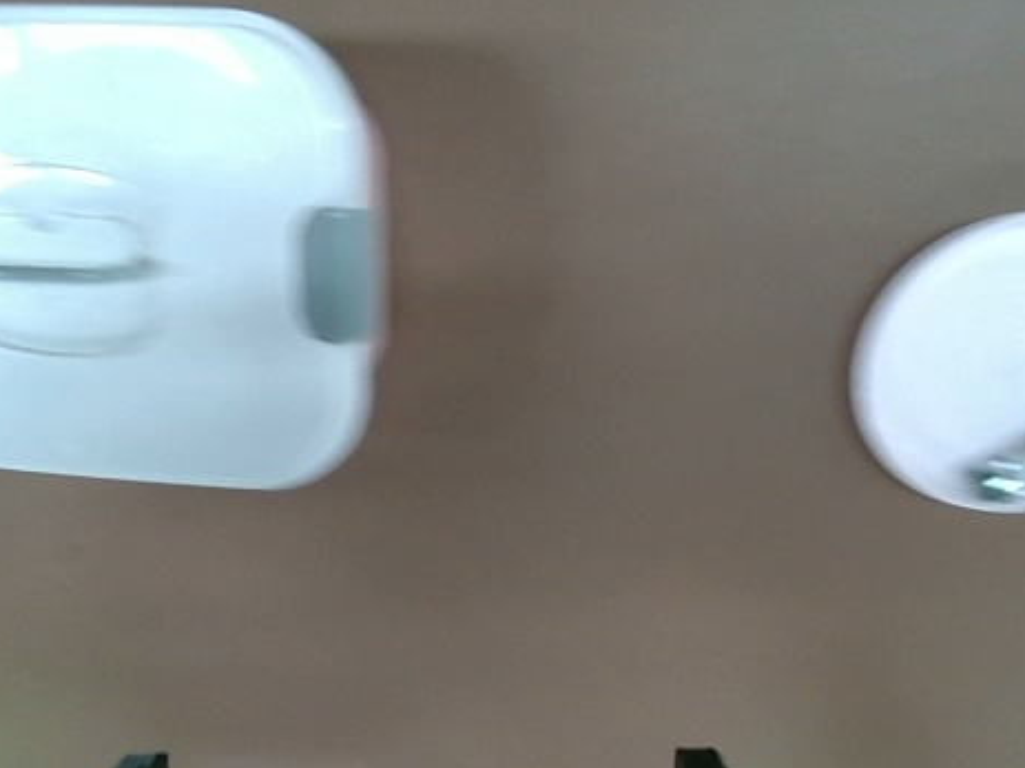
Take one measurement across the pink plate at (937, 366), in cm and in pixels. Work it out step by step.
Actual size ≈ 18.4 cm
Edges: (1016, 215), (1016, 514)
Size in the image = 514 - 215 = 299 px
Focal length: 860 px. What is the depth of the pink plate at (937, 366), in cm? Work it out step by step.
Distance from the camera = focal length × actual size / size in the image = 860 × 18.4 / 299 = 52.9 cm
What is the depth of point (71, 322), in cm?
45.8
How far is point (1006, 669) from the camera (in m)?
0.597
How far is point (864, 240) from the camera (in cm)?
52.1
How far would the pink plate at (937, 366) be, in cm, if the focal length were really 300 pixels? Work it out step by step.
Distance from the camera = focal length × actual size / size in the image = 300 × 18.4 / 299 = 18.5 cm
